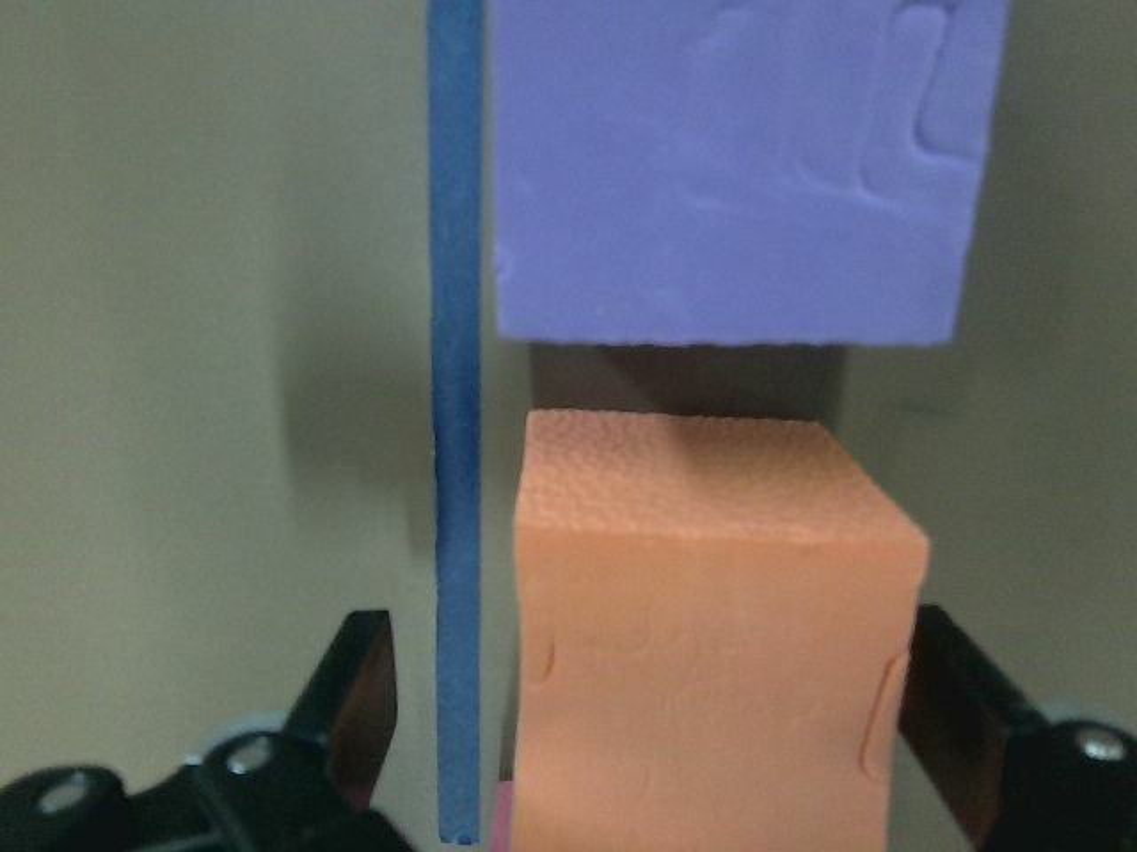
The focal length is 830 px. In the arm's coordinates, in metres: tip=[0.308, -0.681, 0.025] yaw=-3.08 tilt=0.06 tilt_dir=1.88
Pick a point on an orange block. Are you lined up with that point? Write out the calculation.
Orange block: at (720, 575)
Going straight down, the gripper lands at: (643, 625)
Offset right in the image ≈ 0.009 m
Offset up in the image ≈ 0.028 m
Image right, in the arm's axes = (cos(yaw), sin(yaw)) = (cos(-3.08), sin(-3.08)) = (-0.998, -0.062)
Image up, in the arm's axes = (-sin(yaw), cos(yaw)) = (0.062, -0.998)
Move = offset right * image right + offset up * image up = 0.009 * (-0.998, -0.062) + 0.028 * (0.062, -0.998) = (-0.007, -0.029) m
Goal = tip + move = (0.308, -0.681) + (-0.007, -0.029) = (0.301, -0.710) m
Distance to move = sqrt((-0.007)^2 + (-0.029)^2) = 0.030 m
Lined up (within 0.02 m)? 0.030 >= 0.02, so no
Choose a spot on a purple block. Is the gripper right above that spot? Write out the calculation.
Purple block: at (729, 169)
Going straight down, the gripper lands at: (643, 625)
Offset right in the image ≈ 0.007 m
Offset up in the image ≈ 0.083 m
Image right, in the arm's axes = (cos(yaw), sin(yaw)) = (cos(-3.08), sin(-3.08)) = (-0.998, -0.062)
Image up, in the arm's axes = (-sin(yaw), cos(yaw)) = (0.062, -0.998)
Move = offset right * image right + offset up * image up = 0.007 * (-0.998, -0.062) + 0.083 * (0.062, -0.998) = (-0.002, -0.083) m
Goal = tip + move = (0.308, -0.681) + (-0.002, -0.083) = (0.306, -0.764) m
Distance to move = sqrt((-0.002)^2 + (-0.083)^2) = 0.083 m
Lined up (within 0.02 m)? 0.083 >= 0.02, so no
